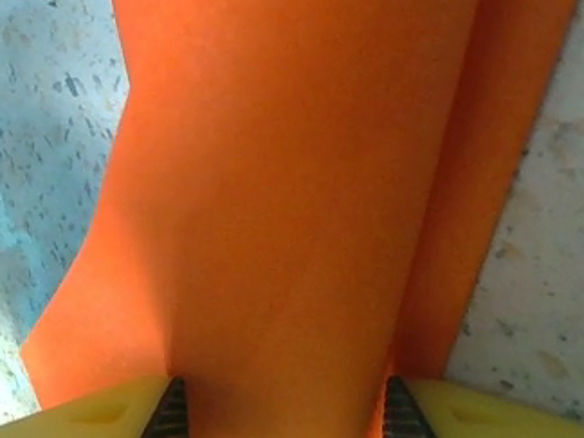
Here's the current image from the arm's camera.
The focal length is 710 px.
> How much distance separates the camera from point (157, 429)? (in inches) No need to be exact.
It's 3 inches away.
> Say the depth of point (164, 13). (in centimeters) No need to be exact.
Approximately 9 centimeters.
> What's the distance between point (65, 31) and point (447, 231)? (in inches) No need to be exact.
Somewhere around 3 inches.
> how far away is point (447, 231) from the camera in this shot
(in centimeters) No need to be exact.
About 8 centimeters from the camera.
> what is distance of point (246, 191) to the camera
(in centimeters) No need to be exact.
Roughly 9 centimeters.
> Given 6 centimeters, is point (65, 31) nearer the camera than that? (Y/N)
N
